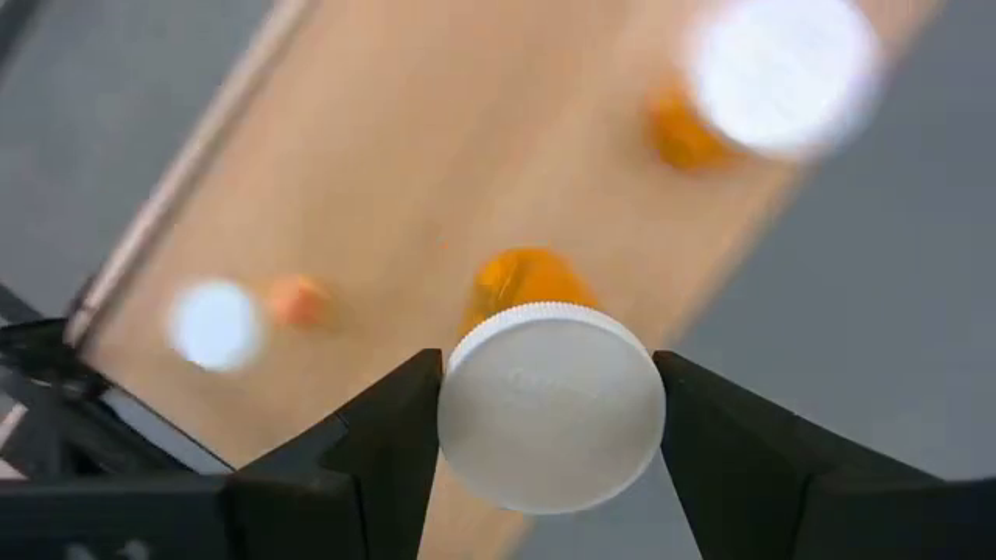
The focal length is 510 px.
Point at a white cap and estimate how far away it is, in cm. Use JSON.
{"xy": [551, 408], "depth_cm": 9.4}
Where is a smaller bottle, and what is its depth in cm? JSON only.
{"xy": [218, 324], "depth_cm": 14.5}
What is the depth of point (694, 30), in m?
0.189
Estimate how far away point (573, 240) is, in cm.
19.8
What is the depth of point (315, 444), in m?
0.066
